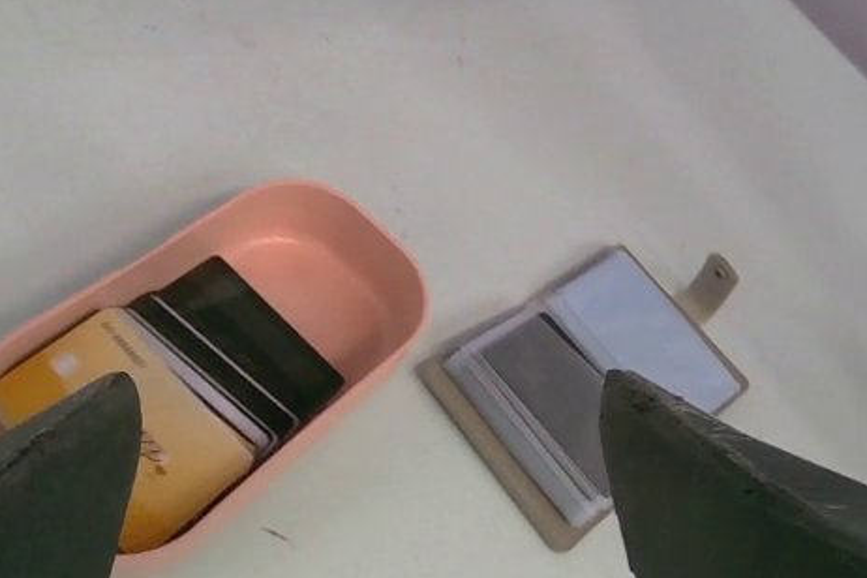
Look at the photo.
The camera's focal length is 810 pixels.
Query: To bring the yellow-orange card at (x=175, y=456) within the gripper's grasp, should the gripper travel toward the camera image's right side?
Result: no
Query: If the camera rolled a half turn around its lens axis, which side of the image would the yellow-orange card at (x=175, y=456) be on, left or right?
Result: right
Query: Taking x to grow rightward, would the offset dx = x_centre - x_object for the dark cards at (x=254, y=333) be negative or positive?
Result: positive
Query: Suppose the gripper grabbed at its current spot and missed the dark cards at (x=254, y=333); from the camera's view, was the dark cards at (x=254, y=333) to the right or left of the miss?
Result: left
